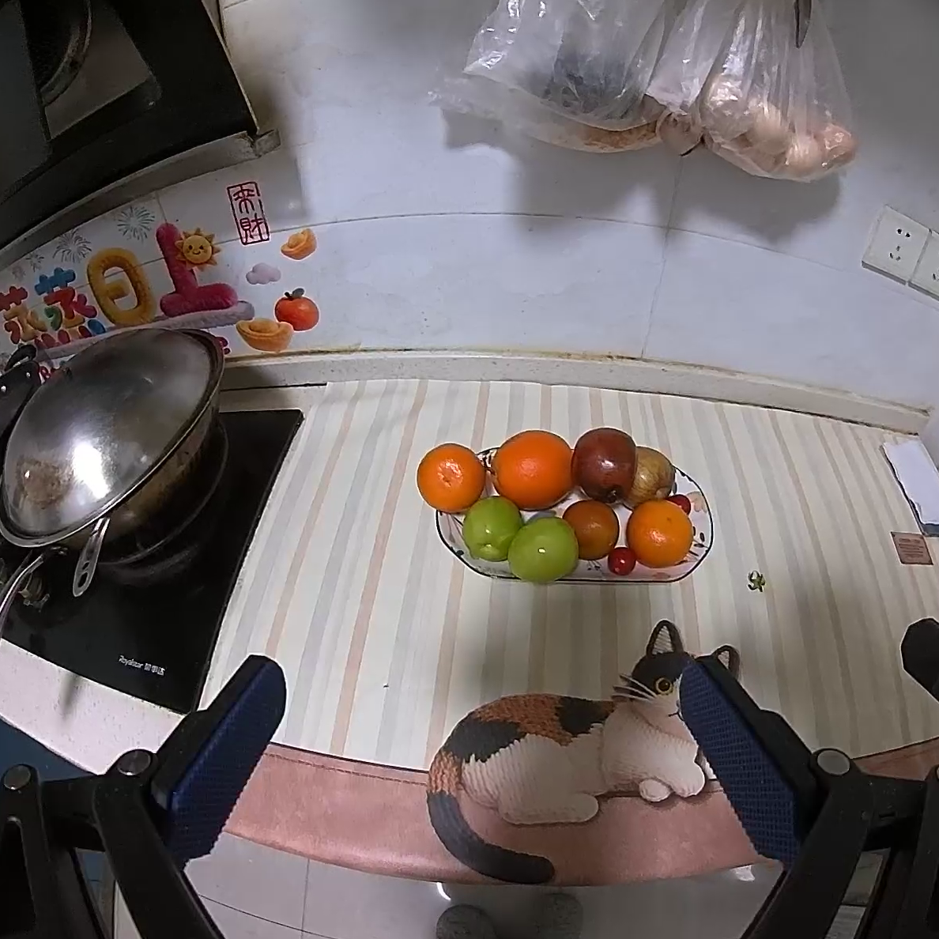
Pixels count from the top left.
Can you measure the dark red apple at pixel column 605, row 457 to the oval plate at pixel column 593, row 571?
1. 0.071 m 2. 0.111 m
2
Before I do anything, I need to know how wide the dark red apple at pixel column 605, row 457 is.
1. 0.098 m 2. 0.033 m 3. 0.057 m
3
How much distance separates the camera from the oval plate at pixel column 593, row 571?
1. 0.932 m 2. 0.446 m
2
